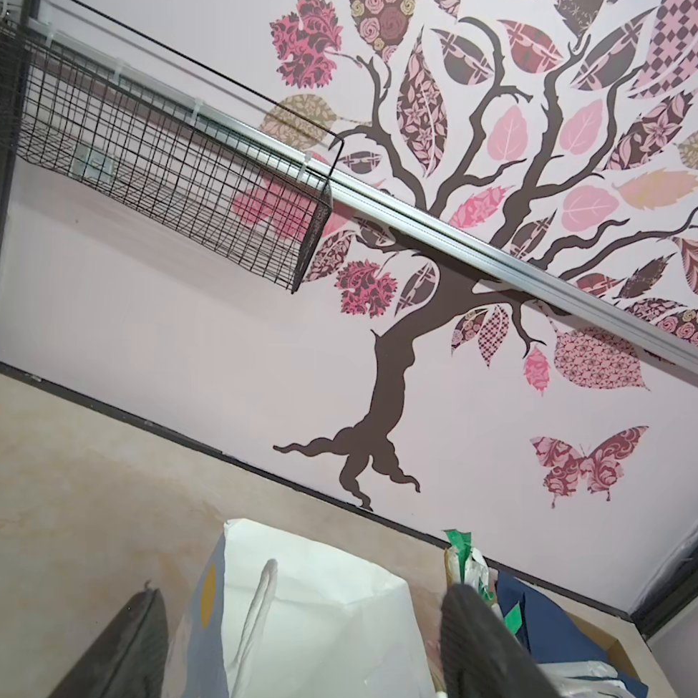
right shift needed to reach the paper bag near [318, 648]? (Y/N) Y.
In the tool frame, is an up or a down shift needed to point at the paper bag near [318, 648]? Down.
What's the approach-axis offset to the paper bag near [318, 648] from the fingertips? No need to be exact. About 14 cm.
